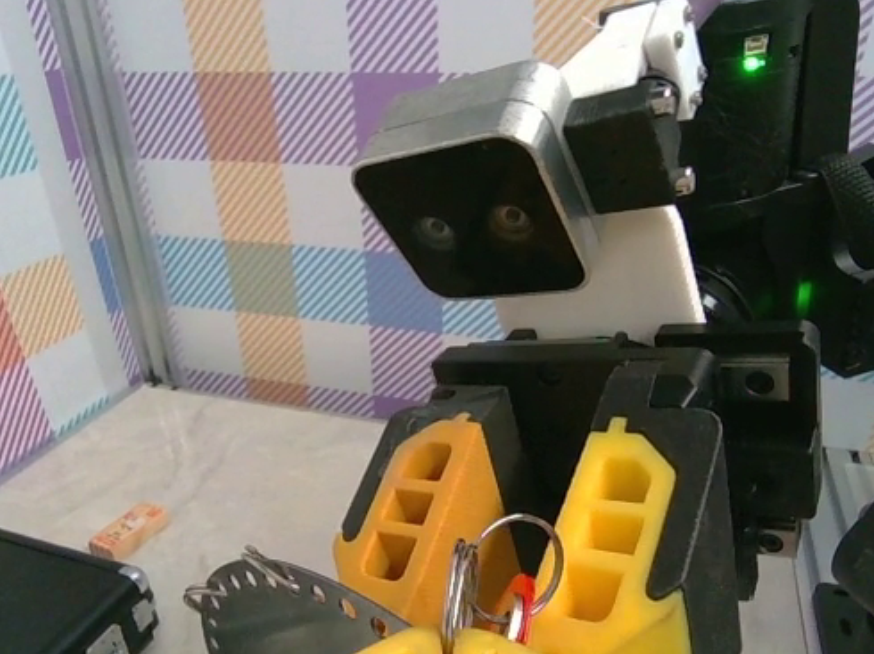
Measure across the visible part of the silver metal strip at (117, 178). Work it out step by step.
Actual size ≈ 5.0 cm
Opposite edges: (92, 185), (137, 174)
Apparent size = √((137 - 92)² + (185 - 174)²) = 46 px
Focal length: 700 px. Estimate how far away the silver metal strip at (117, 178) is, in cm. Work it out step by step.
Depth = focal length · actual size / apparent size = 700 · 5.0 / 46 = 76.1 cm
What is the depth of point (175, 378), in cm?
91.2
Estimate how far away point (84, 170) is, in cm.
76.9
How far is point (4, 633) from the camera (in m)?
0.418
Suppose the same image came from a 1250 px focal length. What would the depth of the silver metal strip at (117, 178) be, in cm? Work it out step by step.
Depth = focal length · actual size / apparent size = 1250 · 5.0 / 46 = 135.9 cm
